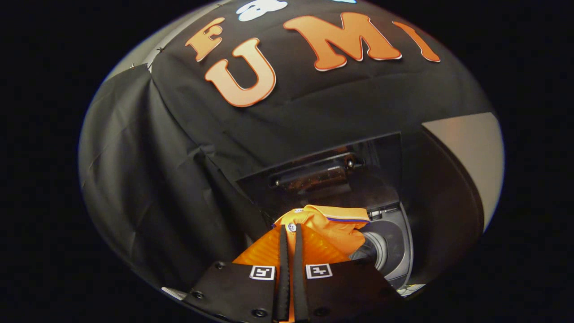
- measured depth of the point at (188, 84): 53.1 centimeters
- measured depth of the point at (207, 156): 73.8 centimeters
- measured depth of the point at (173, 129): 60.6 centimeters
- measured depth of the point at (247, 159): 85.0 centimeters
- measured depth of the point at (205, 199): 67.6 centimeters
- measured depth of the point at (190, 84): 53.2 centimeters
